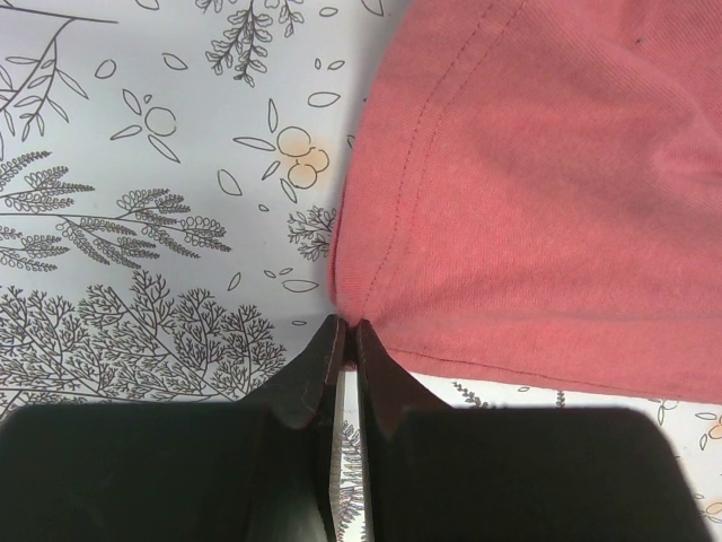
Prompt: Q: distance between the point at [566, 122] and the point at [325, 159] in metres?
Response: Around 0.072 m

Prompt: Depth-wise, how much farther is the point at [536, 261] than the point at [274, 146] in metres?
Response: Around 0.021 m

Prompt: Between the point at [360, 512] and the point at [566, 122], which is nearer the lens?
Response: The point at [566, 122]

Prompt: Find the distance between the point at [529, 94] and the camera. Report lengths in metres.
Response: Around 0.126 m

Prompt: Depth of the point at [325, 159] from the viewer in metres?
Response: Around 0.128 m

